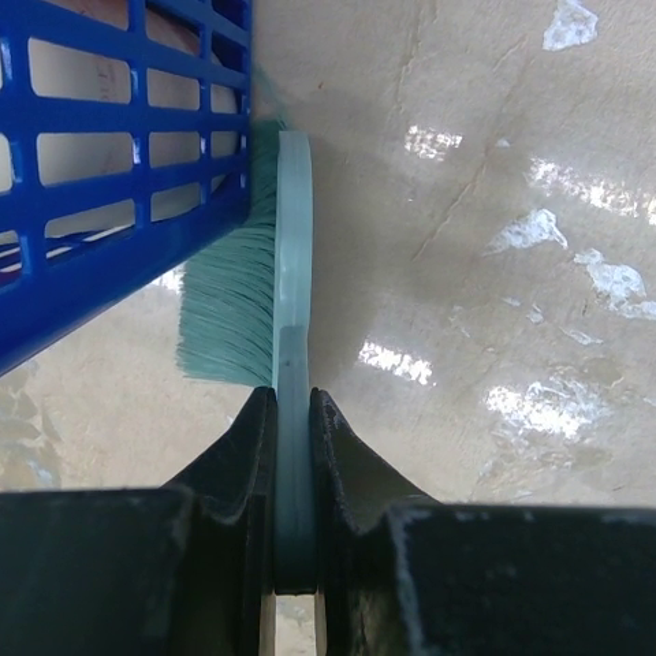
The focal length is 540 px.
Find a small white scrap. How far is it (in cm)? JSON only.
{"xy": [573, 26], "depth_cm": 18.1}
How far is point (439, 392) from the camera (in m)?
0.232
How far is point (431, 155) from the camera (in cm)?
20.6
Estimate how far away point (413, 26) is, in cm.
19.5
